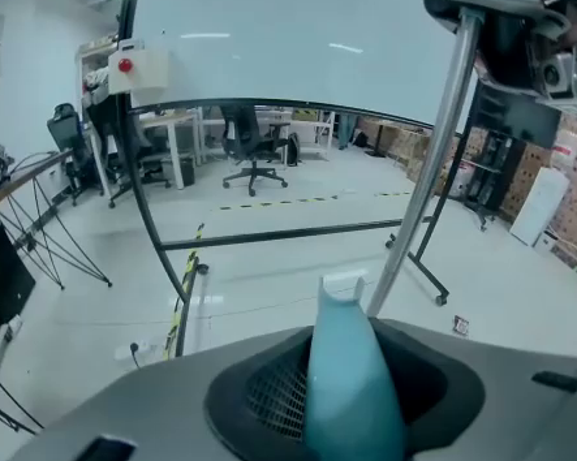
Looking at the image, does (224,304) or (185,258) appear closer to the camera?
(224,304)

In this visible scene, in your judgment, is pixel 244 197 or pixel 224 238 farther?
pixel 244 197

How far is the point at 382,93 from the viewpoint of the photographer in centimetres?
47.4

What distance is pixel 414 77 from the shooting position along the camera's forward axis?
44.1 cm

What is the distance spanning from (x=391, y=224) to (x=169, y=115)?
7.532 ft

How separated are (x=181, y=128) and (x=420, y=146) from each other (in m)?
3.938

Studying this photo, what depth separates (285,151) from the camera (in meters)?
2.470

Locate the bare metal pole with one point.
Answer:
(438, 146)

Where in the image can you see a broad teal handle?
(349,406)

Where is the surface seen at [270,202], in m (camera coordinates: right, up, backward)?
(-0.166, 0.250, -1.785)

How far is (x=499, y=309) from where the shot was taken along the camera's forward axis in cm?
67.6

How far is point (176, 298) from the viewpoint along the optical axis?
0.965 metres

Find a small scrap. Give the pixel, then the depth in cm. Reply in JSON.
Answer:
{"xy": [457, 326], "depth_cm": 66.3}

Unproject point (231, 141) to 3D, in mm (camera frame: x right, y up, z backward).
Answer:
(-537, 787, -1704)

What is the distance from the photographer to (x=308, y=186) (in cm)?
208.9

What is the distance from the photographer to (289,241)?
1.313 metres

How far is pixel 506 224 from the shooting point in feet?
4.704

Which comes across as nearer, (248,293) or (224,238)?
(224,238)

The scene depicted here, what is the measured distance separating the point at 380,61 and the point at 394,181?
2312mm

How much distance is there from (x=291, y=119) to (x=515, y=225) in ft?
11.572
